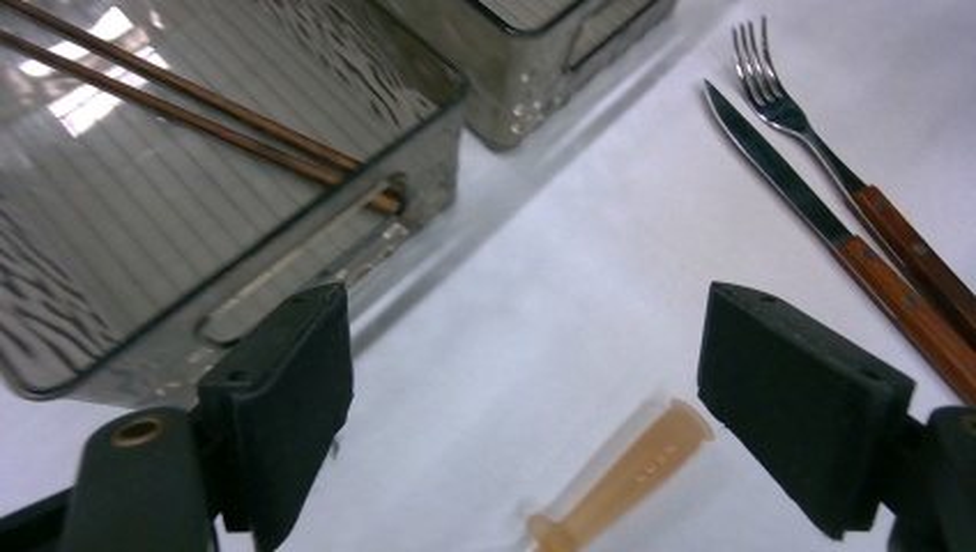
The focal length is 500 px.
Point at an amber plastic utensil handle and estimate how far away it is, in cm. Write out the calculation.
Location: (949, 355)
Endpoints: (900, 330), (929, 304)
Apparent size = sqrt((929 - 900)**2 + (330 - 304)**2) = 39 px
True size ~ 1.7 cm
Distance from the camera = focal length * true size / apparent size = 500 * 1.7 / 39 = 21.8 cm
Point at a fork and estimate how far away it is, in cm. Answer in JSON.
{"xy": [774, 106], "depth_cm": 26.5}
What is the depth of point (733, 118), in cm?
25.8
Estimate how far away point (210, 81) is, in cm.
24.7
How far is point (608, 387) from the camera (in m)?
0.211
